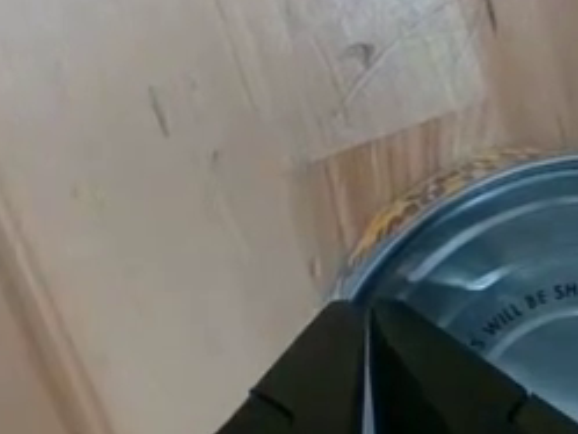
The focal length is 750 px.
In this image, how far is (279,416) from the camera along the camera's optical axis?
0.228 ft

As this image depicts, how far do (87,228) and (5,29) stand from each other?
0.04 meters

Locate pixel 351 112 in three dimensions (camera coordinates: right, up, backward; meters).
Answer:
(0.012, 0.019, -0.139)

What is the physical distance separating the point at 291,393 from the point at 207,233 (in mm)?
72

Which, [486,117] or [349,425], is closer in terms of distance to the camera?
[349,425]

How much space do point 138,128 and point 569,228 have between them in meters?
0.08

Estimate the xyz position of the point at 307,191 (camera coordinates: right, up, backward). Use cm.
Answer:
(0.4, 0.5, -14.2)

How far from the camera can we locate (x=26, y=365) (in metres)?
0.15

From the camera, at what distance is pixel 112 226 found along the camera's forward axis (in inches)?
5.65

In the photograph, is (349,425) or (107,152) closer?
(349,425)

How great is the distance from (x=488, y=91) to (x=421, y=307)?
0.04 m

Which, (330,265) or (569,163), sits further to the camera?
(330,265)

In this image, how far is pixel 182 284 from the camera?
0.14 metres

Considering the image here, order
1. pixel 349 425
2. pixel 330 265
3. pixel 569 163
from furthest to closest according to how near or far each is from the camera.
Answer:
pixel 330 265 → pixel 569 163 → pixel 349 425

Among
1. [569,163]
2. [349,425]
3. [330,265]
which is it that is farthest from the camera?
[330,265]

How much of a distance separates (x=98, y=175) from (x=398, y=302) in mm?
66

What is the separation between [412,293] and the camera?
12.3cm

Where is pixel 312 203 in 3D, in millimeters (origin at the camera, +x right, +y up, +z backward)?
(4, 3, -142)

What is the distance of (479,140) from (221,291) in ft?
0.18

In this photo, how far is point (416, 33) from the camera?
0.14 m

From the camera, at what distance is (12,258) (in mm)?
145

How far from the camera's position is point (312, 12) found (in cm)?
13.7

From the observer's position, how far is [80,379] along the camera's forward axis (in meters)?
0.15
